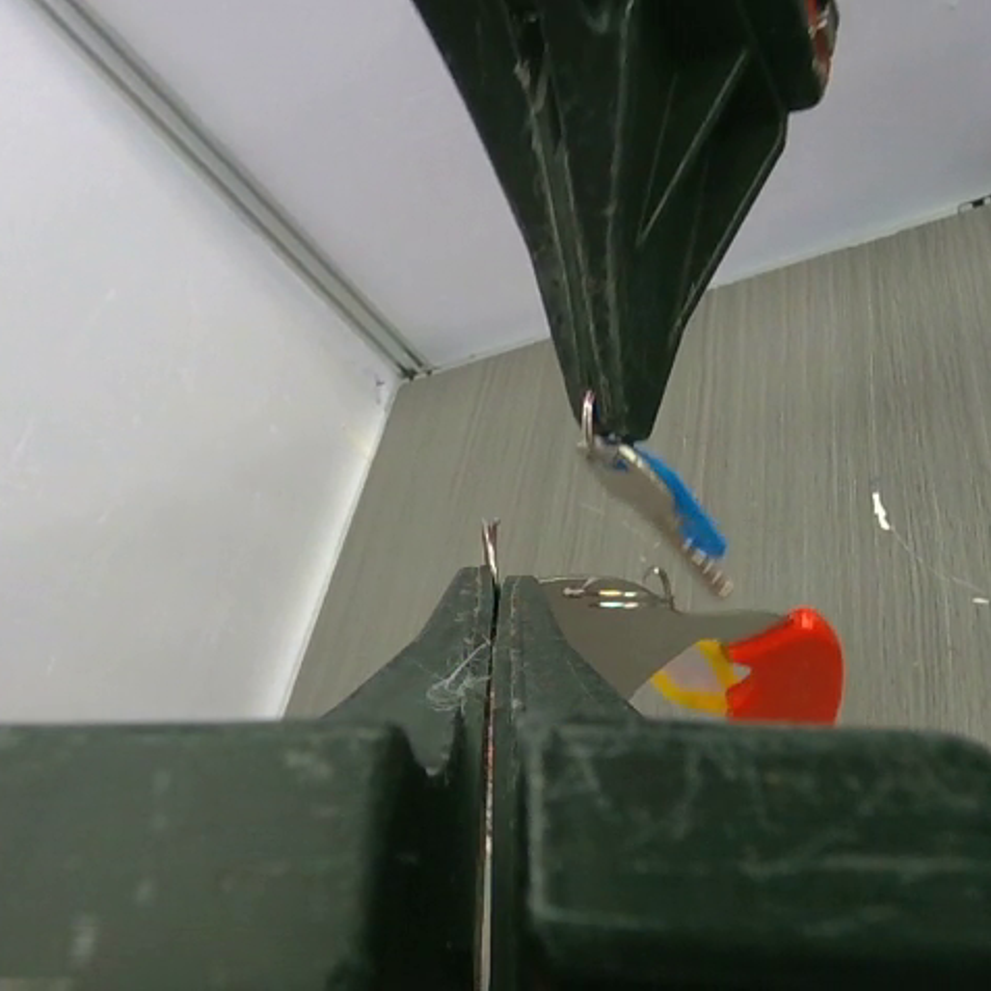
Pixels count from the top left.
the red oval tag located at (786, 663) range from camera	168 millimetres.
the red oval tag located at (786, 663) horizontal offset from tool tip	Right 61 millimetres.
